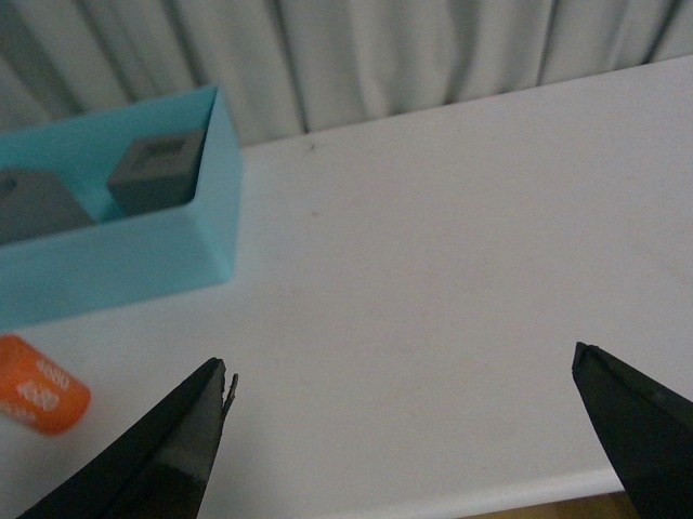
Would the spot at (473,474) be farther from the viewpoint than the spot at (457,160)? Write 1 for yes and 0 for no.

0

Roughly how far is the spot at (473,474) from the spot at (364,420) in the actual scene? (Unit: centimetres) Leave out the unit.

8.2

is the spot at (364,420) closer than 70 centimeters to the camera
Write 1 for yes and 0 for no.

1

Given the spot at (286,298) and the spot at (373,191), return the one closer to the camera.

spot at (286,298)

What's the camera's distance to the spot at (50,27)? (Unit: centimetres) Leave out the unit.

45.7

I'd like the distance from the camera to the spot at (28,47). (Unit: centimetres) Leave out the unit.

49.1

